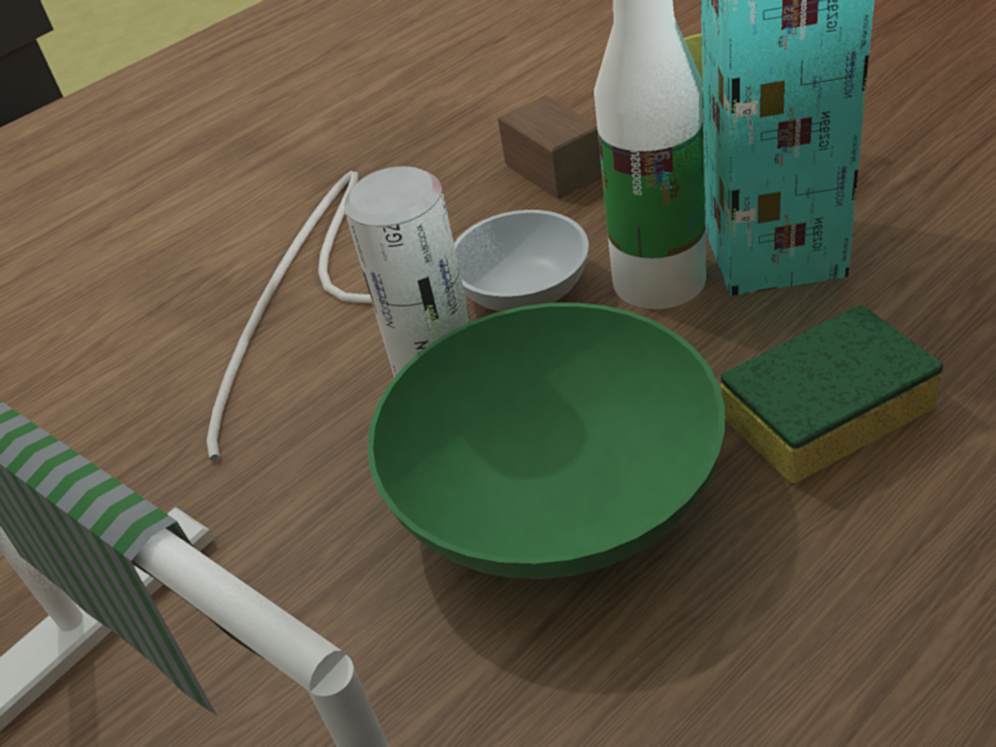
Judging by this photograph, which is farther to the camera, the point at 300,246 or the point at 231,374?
the point at 300,246

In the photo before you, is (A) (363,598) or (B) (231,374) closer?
(A) (363,598)

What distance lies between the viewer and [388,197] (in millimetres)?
560

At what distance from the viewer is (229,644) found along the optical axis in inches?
20.89

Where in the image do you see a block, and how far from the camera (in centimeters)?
(551,146), 74.7 centimeters

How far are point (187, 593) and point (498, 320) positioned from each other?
0.337 meters

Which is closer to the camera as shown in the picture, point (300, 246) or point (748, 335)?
point (748, 335)

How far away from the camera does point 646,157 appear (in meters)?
0.593

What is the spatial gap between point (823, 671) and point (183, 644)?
0.310m

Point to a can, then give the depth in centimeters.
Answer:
(407, 259), 56.4 centimeters

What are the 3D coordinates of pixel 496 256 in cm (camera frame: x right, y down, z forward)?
(-0.1, -7.9, 71.7)

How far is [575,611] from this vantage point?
1.687 feet

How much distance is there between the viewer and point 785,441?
535 mm

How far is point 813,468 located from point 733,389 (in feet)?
0.188

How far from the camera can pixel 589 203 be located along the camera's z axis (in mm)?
763

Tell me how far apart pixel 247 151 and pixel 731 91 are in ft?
1.538

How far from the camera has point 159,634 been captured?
0.333m

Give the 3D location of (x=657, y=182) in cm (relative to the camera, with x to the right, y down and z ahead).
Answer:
(9.0, -10.9, 60.4)

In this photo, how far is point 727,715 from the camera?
1.521 ft
